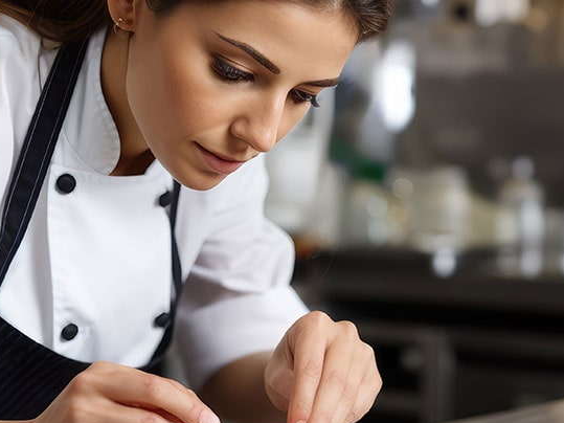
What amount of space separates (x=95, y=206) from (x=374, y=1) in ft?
1.47

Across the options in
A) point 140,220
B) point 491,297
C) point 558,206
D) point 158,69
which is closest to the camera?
point 158,69

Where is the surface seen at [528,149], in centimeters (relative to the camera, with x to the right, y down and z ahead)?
(105, -26, 529)

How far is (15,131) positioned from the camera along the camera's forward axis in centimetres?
153

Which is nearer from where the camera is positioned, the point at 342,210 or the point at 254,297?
the point at 254,297

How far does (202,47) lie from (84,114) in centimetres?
29

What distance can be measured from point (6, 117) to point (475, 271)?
3089 mm

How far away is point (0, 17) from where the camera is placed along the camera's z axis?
158 centimetres

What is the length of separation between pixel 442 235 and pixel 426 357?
2.94ft

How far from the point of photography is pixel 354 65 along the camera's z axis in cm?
537

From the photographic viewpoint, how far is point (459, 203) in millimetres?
5180

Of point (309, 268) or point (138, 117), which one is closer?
point (138, 117)

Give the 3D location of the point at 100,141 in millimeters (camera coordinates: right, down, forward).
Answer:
(-233, -89, 1589)

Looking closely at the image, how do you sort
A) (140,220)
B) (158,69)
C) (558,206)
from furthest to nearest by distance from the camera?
(558,206) > (140,220) > (158,69)

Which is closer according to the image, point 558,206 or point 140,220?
point 140,220

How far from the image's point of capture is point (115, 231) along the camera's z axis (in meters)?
1.64

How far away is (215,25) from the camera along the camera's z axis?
4.43 feet

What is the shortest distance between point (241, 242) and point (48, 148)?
411mm

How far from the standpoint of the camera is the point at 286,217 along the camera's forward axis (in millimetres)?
4987

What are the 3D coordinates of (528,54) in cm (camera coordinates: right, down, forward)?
(105, -66, 530)

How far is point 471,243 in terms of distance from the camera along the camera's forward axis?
517 cm

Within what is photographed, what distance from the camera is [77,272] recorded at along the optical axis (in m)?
1.59

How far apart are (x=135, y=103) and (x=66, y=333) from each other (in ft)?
1.08
